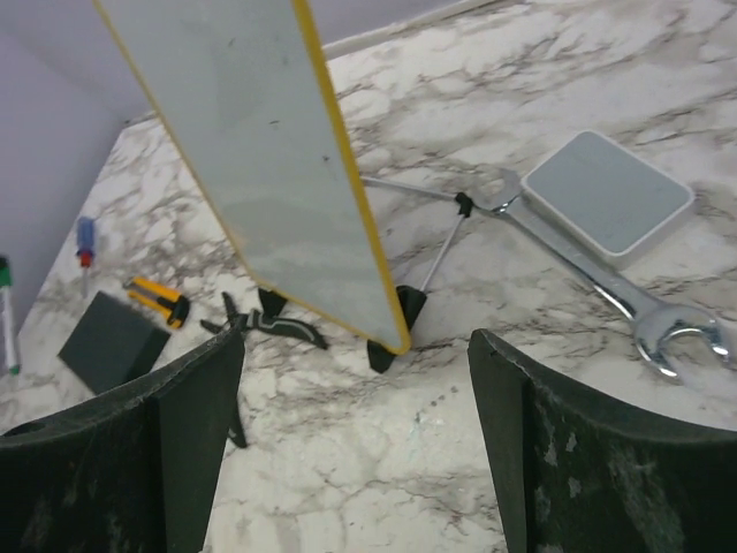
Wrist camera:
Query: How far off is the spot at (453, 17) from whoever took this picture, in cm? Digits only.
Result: 53.3
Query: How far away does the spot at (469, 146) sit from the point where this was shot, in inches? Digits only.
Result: 17.1
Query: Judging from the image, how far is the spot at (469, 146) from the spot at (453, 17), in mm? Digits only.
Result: 209
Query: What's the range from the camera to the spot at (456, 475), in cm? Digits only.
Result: 31.3
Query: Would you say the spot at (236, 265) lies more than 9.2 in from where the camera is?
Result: yep
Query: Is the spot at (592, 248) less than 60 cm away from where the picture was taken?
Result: yep
